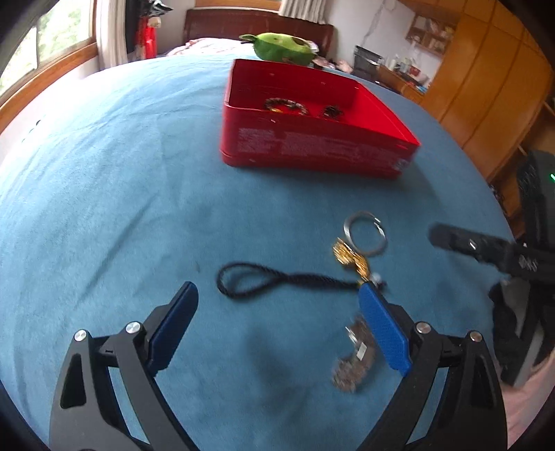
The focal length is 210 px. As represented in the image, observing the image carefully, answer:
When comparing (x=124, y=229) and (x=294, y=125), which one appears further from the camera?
(x=294, y=125)

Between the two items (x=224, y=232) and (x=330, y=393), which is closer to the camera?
(x=330, y=393)

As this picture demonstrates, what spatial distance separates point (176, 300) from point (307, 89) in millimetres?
410

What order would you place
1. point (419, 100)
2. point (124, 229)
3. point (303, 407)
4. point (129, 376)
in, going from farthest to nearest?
point (419, 100)
point (124, 229)
point (303, 407)
point (129, 376)

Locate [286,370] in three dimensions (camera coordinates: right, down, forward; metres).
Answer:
(0.006, 0.100, 0.126)

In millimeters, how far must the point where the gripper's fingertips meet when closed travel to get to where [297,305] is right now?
37

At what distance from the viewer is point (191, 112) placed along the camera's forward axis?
0.263m

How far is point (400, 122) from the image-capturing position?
25.3 cm

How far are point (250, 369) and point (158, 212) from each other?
149mm

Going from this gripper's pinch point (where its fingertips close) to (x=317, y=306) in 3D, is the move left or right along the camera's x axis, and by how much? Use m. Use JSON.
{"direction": "right", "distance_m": 0.031}

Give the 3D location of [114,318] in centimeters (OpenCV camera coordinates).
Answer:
(-12.2, 6.8, 11.4)

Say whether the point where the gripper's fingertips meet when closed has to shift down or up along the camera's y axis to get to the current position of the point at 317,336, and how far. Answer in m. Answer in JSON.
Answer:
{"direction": "down", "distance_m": 0.047}

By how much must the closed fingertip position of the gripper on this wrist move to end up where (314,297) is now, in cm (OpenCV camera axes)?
(2.9, 2.0, 3.0)

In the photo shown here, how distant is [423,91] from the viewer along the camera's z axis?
149.2 centimetres

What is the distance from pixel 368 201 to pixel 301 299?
5.70 inches

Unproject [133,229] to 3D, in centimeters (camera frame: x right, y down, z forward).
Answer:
(-12.6, 0.1, 15.5)

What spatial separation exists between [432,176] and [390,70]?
2.654 m

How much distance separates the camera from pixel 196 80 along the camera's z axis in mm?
341

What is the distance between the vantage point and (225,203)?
190 millimetres

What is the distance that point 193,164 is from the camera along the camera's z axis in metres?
0.208

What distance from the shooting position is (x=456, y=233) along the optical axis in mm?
113

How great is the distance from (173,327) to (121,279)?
95mm

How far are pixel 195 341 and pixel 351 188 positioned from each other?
0.727ft

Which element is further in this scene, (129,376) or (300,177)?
(300,177)

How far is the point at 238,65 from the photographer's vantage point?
0.286 meters

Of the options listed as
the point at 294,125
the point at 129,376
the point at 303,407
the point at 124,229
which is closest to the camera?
the point at 129,376

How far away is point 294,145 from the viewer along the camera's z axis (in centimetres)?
20.7
